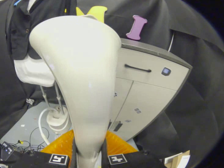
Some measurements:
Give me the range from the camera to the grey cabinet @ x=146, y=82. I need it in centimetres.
~45.7 centimetres.
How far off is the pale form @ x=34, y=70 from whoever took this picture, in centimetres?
~41.4 centimetres.
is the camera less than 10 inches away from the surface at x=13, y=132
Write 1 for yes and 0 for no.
0
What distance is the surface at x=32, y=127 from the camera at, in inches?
~30.2 inches.
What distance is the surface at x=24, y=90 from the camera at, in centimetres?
~95.5 centimetres.
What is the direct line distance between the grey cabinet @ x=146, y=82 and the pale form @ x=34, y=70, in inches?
~23.2 inches.
